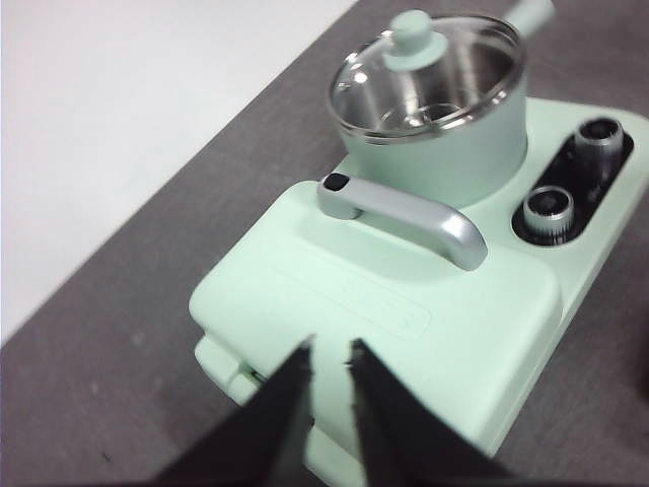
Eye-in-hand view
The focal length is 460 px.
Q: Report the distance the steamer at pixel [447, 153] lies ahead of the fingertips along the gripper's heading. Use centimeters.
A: 23.7 cm
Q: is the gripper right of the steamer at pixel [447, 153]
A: Nope
